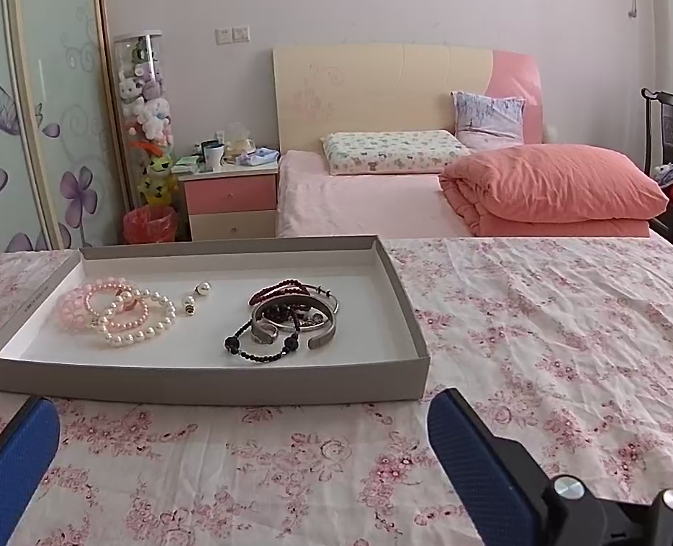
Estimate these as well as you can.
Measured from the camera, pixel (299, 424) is 26.9 centimeters away.
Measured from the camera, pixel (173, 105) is 213.3 centimeters away.
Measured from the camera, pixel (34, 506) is 18.5 centimeters away.
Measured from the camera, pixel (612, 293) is 41.4 centimeters away.
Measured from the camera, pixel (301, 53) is 204.8 centimeters away.
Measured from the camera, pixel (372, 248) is 45.8 centimeters away.
